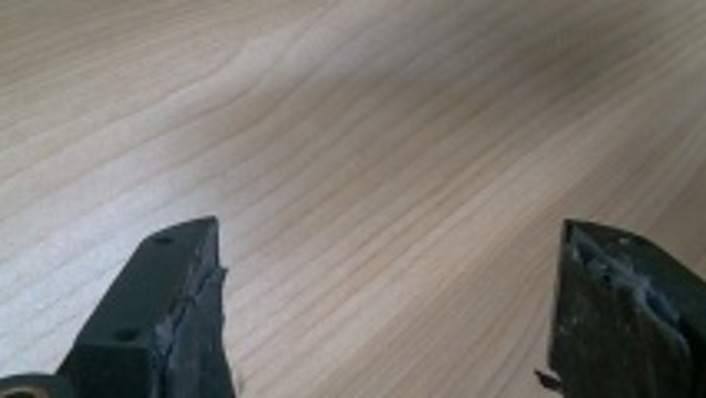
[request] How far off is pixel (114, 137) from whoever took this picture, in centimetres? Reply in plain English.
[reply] Measured from the camera, pixel (114, 137) is 18.4 cm away.
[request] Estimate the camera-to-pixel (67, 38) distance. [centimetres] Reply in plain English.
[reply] From the lens, pixel (67, 38) is about 19.2 cm away.
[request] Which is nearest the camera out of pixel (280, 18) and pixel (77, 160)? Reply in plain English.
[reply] The nearer to the camera, of pixel (280, 18) and pixel (77, 160), is pixel (77, 160).
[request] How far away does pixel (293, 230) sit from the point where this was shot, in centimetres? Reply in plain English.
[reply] From the lens, pixel (293, 230) is about 19.2 cm away.
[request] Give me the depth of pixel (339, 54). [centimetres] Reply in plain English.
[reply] Pixel (339, 54) has a depth from the camera of 22.6 cm.
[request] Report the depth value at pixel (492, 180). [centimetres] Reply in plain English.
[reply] The camera sees pixel (492, 180) at a depth of 22.8 cm.
